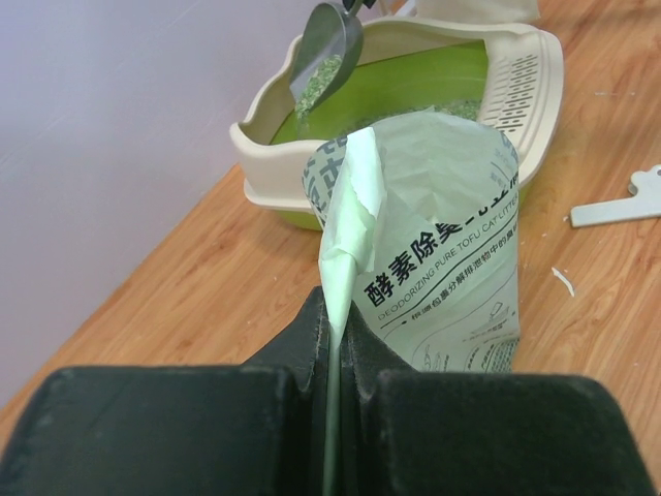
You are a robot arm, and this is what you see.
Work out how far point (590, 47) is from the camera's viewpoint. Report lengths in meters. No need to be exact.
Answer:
0.53
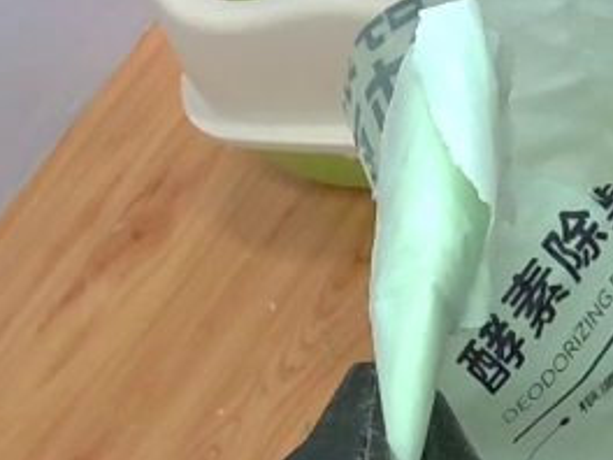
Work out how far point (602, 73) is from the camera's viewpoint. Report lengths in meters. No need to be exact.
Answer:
0.18
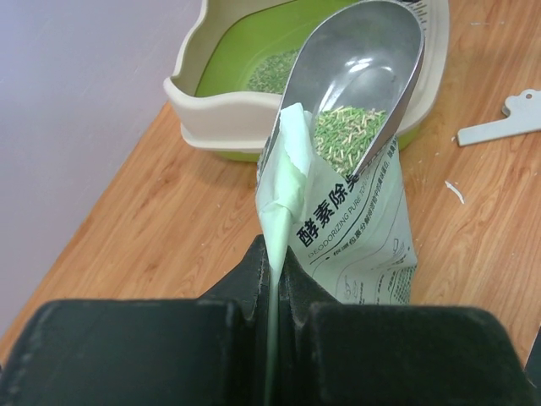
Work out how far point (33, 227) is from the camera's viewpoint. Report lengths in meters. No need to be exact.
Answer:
0.59
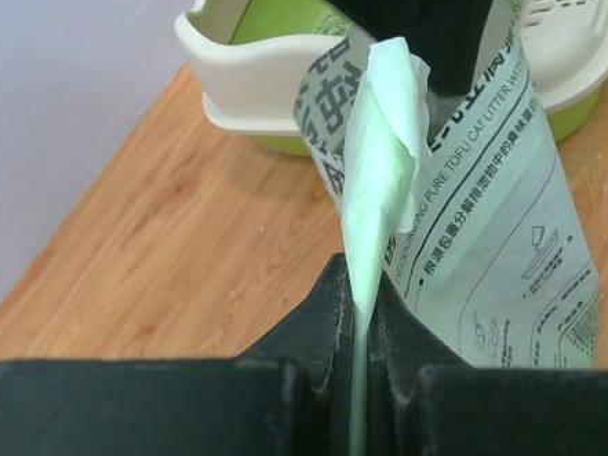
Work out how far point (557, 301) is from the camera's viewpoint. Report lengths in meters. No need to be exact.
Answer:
0.23
